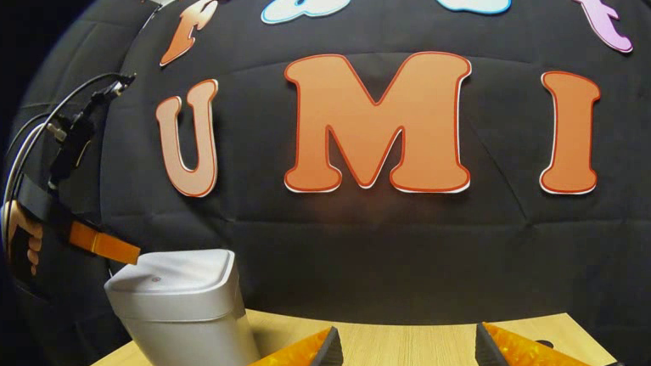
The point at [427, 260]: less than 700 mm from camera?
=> Yes.
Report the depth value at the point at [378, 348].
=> 496 mm.
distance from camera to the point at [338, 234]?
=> 584 mm.
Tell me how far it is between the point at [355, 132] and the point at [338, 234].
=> 245 mm.
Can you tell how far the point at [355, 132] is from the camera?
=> 533 mm.
